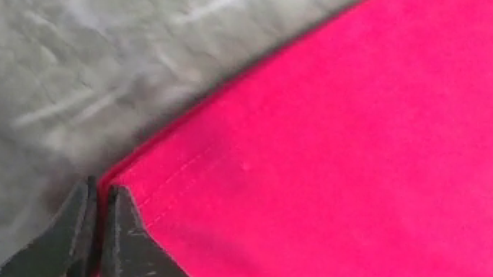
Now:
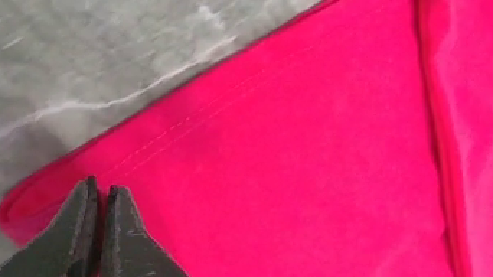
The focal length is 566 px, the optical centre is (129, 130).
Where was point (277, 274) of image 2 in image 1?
[447, 216]
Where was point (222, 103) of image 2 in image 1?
[438, 5]
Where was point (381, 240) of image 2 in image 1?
out of view
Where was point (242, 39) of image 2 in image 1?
out of view
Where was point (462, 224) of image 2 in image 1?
out of view
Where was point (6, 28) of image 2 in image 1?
out of view
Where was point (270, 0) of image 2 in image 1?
out of view
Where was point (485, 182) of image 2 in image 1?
out of view
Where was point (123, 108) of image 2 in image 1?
out of view
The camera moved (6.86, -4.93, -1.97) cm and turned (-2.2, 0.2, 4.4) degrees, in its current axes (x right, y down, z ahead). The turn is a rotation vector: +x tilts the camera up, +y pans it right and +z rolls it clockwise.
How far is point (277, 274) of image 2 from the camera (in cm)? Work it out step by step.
In image 1: (447, 216)
Lens distortion: small
Corrected for the turn = (447, 216) rotated by (2.2, -0.2, -4.4) degrees = (448, 169)
Shift in x = 448 - 277 = 171 px
Pixels from centre = 448 - 129 = 319 px
Depth = (focal length * move right - pixels from centre * move ahead) / shift = (566 * 6.86 - 319 * (-1.97)) / 171 = (3882.76 - (-628.43)) / 171 = 4511.19 / 171 = 26.4 cm
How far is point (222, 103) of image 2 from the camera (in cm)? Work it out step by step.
In image 1: (438, 5)
Lens distortion: small
Corrected for the turn = (438, 5) rotated by (2.2, -0.2, -4.4) degrees = (427, -41)
Shift in x = 427 - 222 = 205 px
Pixels from centre = 427 - 129 = 298 px
Depth = (focal length * move right - pixels from centre * move ahead) / shift = (566 * 6.86 - 298 * (-1.97)) / 205 = (3882.76 - (-587.06)) / 205 = 4469.82 / 205 = 21.8 cm
